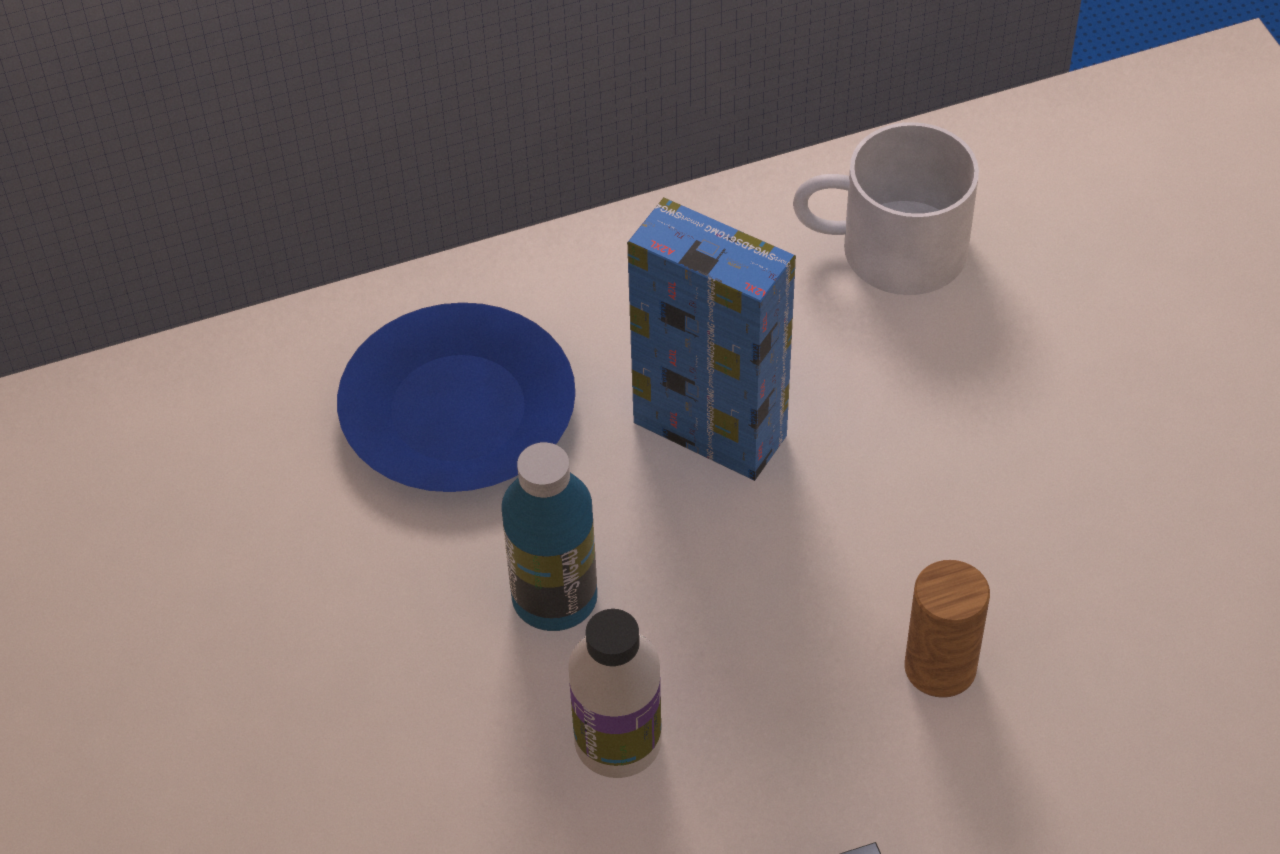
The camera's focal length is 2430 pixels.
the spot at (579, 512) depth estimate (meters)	1.43
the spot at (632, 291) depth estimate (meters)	1.49
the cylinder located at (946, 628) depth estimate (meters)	1.40
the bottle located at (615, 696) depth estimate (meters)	1.37
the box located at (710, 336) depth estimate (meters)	1.48
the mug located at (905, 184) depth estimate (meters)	1.69
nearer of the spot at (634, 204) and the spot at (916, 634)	spot at (916, 634)
